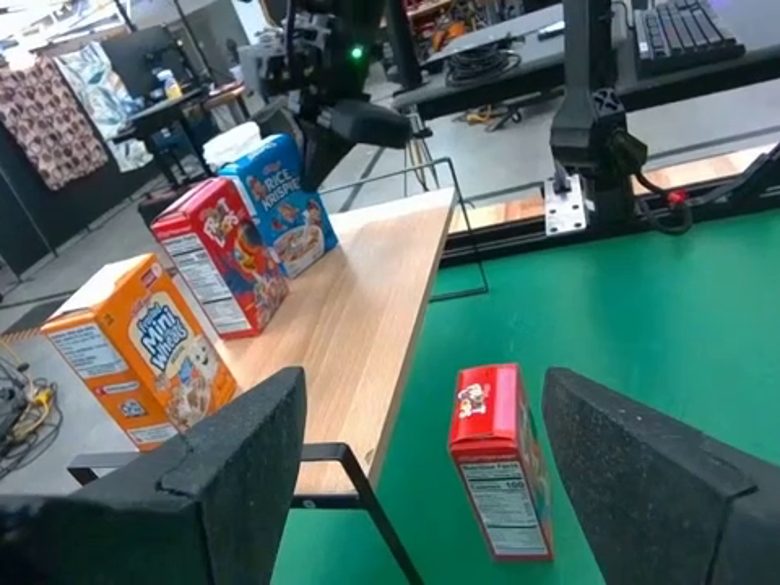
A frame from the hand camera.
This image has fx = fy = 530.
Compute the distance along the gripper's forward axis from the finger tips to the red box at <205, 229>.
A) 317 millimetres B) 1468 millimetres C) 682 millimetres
A
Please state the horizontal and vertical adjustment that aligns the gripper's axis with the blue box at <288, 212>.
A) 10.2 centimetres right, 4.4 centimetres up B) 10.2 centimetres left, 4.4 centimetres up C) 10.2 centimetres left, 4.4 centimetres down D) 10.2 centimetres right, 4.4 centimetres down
C
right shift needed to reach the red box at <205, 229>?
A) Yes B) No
B
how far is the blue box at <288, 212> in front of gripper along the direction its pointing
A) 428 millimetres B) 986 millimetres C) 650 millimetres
A
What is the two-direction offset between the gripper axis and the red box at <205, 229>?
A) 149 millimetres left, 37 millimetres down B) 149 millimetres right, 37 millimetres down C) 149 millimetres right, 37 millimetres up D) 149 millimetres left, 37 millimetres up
A
